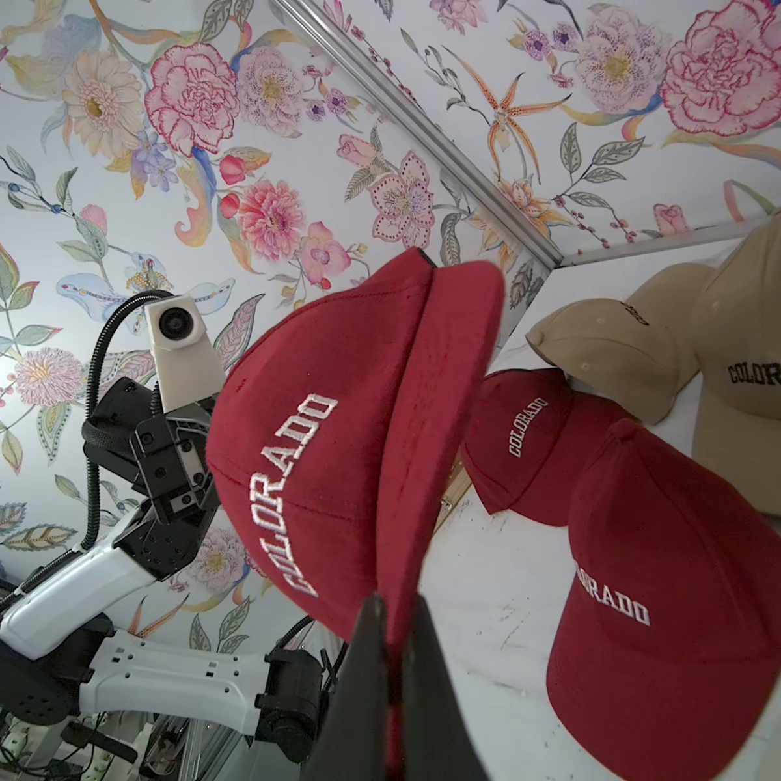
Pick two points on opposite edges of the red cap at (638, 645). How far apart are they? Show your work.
Physical span ~ 20.6 cm
Edge pixels: (577, 740), (737, 493)
Span in pixels = sqrt((737 - 577)**2 + (740 - 493)**2) = 294 px
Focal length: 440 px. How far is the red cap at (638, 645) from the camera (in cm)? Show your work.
Distance = focal length * physical span / span in pixels = 440 * 20.6 / 294 = 30.8 cm
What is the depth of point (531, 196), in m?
0.792
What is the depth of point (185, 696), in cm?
48.4
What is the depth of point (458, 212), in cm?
86.1
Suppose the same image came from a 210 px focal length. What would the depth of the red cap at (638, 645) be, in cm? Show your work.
Distance = focal length * physical span / span in pixels = 210 * 20.6 / 294 = 14.7 cm
